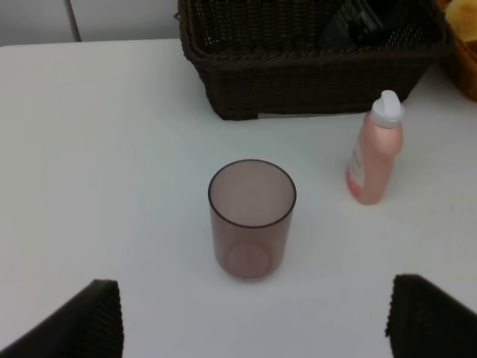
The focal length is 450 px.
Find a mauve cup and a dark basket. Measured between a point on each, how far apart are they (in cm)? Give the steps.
Mauve cup: pixel (252, 193), depth ≈ 40.0 cm
Dark basket: pixel (282, 56), depth ≈ 46.9 cm
Difference across the image ≈ 14.3 cm
Depth difference = 46.9 - 40.0 = 6.9 cm
Distance = √(difference across the image² + depth difference²) = √(14.3² + 6.9²) = 15.9 cm
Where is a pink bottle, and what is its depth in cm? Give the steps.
Pixel: (380, 139)
Edges: (358, 140), (396, 153)
Apparent size = √((396 - 358)² + (153 - 140)²) = 40 px
True size ≈ 4.0 cm
Depth = focal length × true size / apparent size = 450 × 4.0 / 40 = 45.0 cm
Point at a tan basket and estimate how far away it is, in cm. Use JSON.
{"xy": [459, 65], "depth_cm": 58.3}
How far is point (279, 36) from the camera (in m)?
0.644
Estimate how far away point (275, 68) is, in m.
0.476
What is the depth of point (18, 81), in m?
0.588
